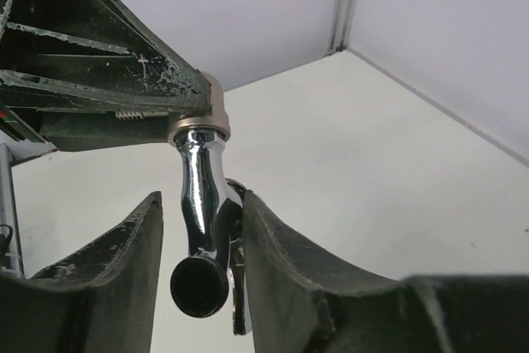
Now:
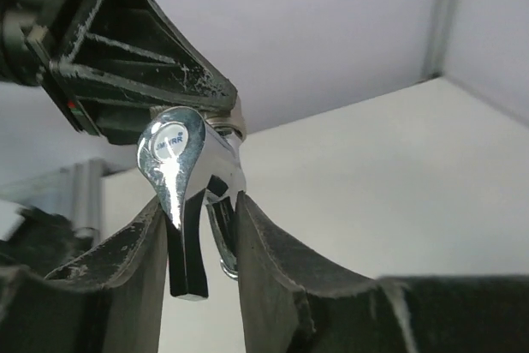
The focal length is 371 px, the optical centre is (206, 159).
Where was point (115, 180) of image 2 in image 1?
[27, 167]
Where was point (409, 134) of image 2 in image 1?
[324, 104]
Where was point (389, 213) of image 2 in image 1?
[312, 181]
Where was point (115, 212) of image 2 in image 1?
[31, 204]
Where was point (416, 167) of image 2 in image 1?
[332, 136]
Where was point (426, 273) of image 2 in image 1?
[349, 234]
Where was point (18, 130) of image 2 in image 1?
out of view
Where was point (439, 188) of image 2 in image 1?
[353, 154]
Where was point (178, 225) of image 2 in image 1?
moved
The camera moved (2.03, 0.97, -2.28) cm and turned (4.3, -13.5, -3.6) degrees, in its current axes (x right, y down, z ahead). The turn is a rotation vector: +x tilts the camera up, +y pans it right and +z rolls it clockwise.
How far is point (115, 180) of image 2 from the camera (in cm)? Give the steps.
In image 1: (27, 167)
Lens distortion: small
Without the rotation = (27, 167) rotated by (-4.3, 13.5, 3.6) degrees = (124, 186)
Disparity in x = 124 - 115 = 9 px, too small to triangulate
Depth by eye ~ 68.7 cm
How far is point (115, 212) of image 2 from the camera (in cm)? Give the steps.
In image 1: (31, 204)
Lens distortion: small
Without the rotation = (31, 204) rotated by (-4.3, 13.5, 3.6) degrees = (124, 220)
Disparity in x = 124 - 115 = 9 px, too small to triangulate
Depth by eye ~ 62.1 cm
